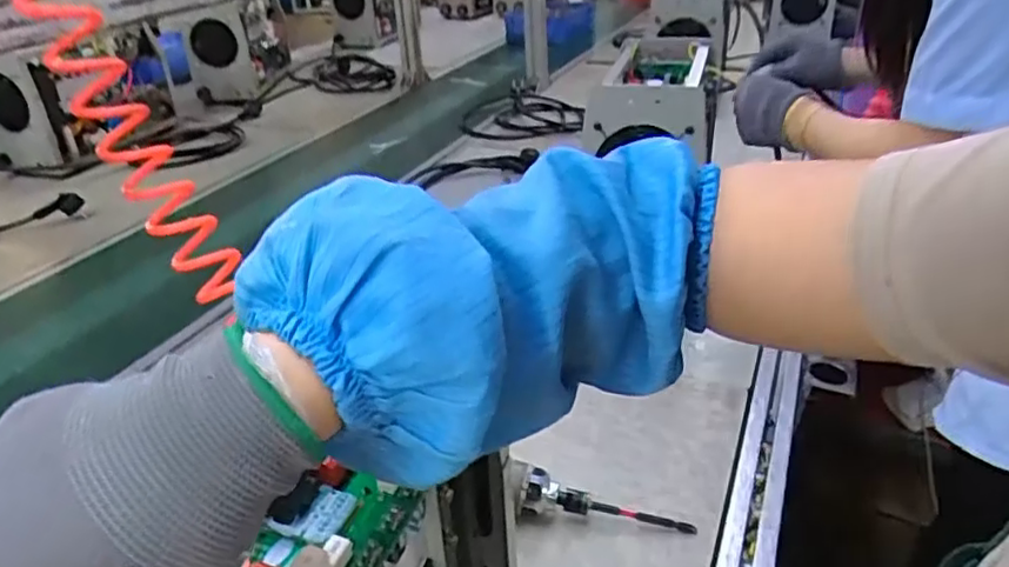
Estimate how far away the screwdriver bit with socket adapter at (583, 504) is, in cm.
57.8
